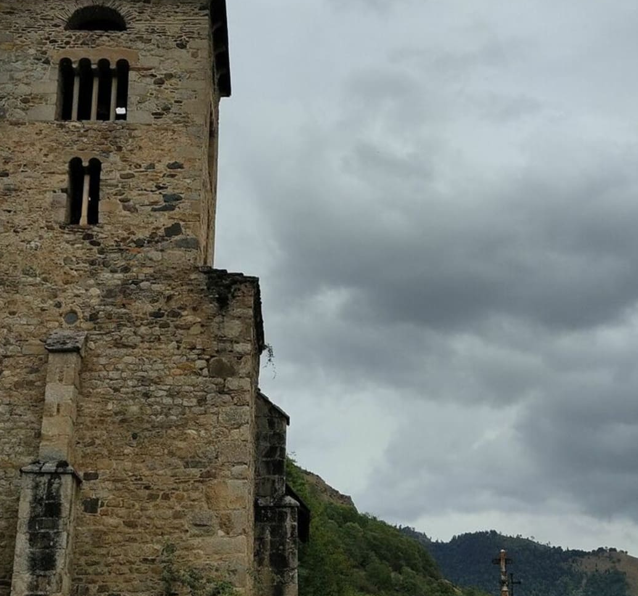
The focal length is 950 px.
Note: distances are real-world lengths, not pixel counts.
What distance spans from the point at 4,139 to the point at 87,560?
8.28 m

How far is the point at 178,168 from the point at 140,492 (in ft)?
20.4

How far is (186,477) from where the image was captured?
16.3 metres

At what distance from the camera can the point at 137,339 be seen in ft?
56.4

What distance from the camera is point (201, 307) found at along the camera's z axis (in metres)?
17.3

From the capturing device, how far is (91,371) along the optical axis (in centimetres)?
1701

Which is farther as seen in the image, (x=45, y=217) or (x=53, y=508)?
(x=45, y=217)

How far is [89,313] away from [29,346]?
119 cm

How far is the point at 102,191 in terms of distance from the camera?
18306mm

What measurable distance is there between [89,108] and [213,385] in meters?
6.60

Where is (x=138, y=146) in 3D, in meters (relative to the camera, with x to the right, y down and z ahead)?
(-3.54, -2.97, 18.64)

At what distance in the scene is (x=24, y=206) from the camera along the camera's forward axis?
1818cm

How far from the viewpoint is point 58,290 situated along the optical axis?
691 inches

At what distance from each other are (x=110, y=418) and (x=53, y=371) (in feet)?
4.16

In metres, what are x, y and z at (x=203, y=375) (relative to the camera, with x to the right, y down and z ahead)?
(-2.03, 1.37, 16.87)

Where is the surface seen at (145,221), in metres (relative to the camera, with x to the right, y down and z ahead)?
(-3.28, -1.46, 18.04)

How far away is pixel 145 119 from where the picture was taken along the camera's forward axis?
61.8 ft

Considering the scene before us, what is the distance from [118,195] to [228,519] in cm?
655

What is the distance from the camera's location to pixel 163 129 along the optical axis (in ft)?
61.5
